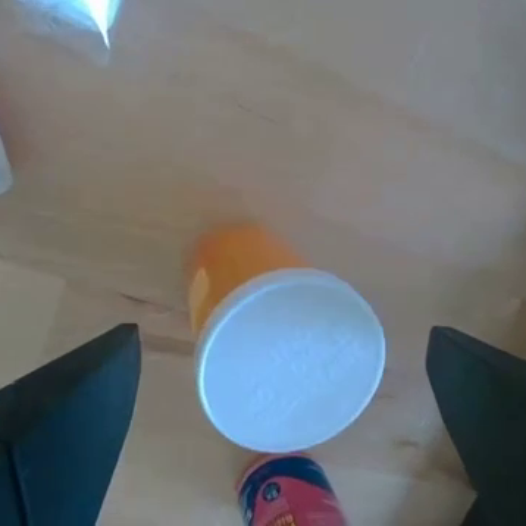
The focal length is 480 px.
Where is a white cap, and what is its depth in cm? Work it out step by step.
Position in the image: (285, 357)
Edge pixels: (197, 360), (384, 360)
Size in pixels = 384 - 197 = 187 px
True size ≈ 4.3 cm
Depth = focal length * true size / size in pixels = 480 * 4.3 / 187 = 11.0 cm
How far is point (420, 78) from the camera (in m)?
0.157
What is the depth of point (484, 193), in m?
0.173
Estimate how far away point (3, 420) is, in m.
0.061
